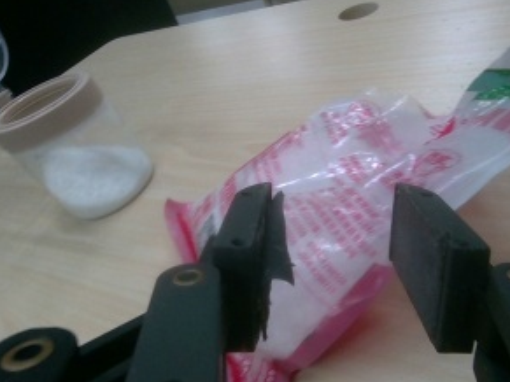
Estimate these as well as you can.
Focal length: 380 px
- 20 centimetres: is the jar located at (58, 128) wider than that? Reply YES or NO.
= NO.
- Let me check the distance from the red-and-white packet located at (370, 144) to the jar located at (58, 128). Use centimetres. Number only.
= 20.9
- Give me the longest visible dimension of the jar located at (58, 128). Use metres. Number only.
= 0.114
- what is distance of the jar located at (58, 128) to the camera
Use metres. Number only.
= 0.257
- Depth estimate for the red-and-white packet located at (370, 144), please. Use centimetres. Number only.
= 19.8
